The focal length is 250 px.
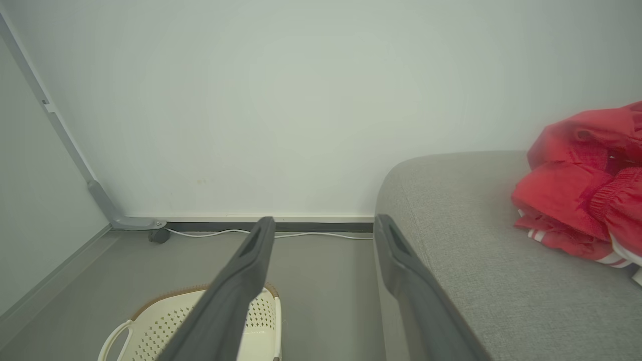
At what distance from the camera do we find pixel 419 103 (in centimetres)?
64.0

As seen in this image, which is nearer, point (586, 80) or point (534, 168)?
point (534, 168)

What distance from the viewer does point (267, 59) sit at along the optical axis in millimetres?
620

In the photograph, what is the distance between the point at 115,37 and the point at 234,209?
23.28 inches

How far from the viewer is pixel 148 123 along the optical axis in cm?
74.6

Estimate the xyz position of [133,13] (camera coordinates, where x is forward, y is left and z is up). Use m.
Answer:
(0.586, 0.466, 0.468)

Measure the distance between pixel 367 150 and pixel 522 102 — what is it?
407 millimetres

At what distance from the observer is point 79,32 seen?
615 mm

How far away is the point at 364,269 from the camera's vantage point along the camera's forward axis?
75.4cm

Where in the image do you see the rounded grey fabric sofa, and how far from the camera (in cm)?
(477, 291), 25.4 cm

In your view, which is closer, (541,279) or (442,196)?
(541,279)

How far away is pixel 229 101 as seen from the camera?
689mm

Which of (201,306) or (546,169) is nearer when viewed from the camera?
(201,306)

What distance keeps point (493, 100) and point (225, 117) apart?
72.8 cm

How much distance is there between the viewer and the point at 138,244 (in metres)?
0.940

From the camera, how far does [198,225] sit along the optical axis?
962 millimetres

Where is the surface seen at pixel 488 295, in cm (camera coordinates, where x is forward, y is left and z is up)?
(24.6, -17.3, -9.7)

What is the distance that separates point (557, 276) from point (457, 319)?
0.911ft
